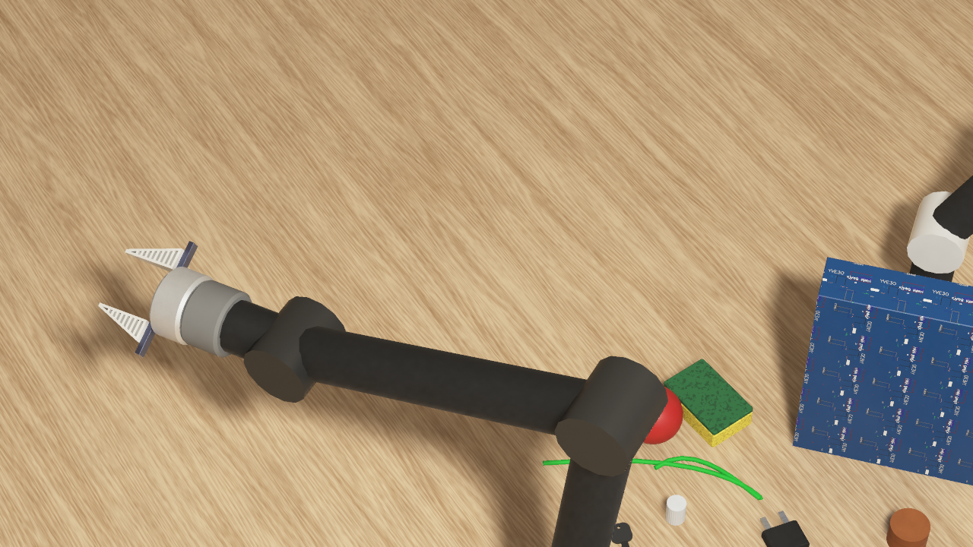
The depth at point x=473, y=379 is six feet.
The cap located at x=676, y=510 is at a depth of seven feet.
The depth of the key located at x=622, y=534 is seven feet.
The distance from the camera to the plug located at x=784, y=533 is seven feet.
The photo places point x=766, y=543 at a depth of seven feet.
